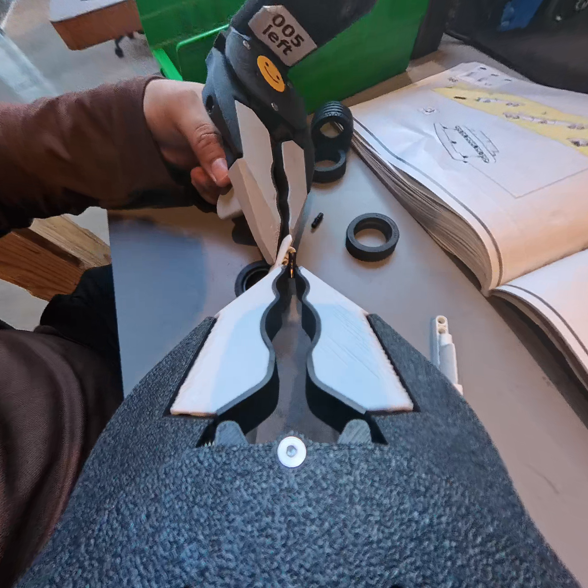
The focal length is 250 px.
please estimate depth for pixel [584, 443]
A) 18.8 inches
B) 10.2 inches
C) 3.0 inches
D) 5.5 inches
D) 5.5 inches
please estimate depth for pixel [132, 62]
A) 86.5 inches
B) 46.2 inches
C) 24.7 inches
A) 86.5 inches
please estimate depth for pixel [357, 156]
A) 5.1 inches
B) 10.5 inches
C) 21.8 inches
B) 10.5 inches
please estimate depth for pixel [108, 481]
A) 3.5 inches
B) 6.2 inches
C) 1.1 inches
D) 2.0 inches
D) 2.0 inches
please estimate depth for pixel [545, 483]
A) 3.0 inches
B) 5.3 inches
B) 5.3 inches
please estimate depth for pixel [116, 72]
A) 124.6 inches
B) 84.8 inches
B) 84.8 inches
